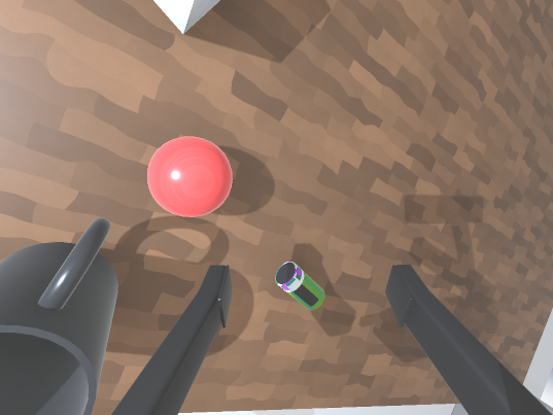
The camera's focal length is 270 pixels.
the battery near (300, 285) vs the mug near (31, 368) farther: the battery
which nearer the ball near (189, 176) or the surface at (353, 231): the ball near (189, 176)
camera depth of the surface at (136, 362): 23.1 centimeters
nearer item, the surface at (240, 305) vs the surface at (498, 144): the surface at (240, 305)
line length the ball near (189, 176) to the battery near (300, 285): 15.1 centimeters
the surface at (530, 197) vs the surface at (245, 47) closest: the surface at (245, 47)
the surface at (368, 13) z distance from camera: 25.2 centimeters
